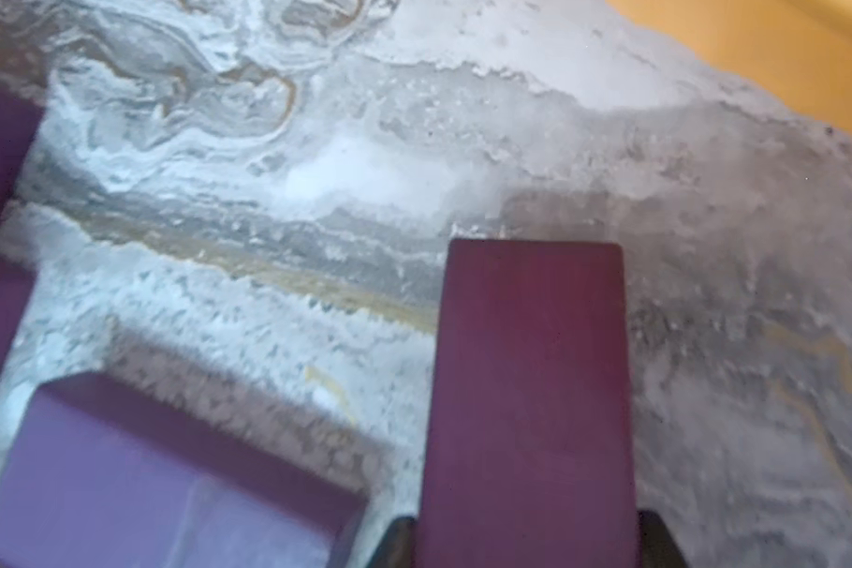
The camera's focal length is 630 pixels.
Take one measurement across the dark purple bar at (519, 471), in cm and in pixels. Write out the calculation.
Actual size ≈ 2.8 cm
Edges: (424, 469), (633, 475)
Apparent size = √((633 - 424)² + (475 - 469)²) = 209 px
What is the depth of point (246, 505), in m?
0.105
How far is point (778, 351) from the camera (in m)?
0.113
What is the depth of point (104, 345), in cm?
12.6
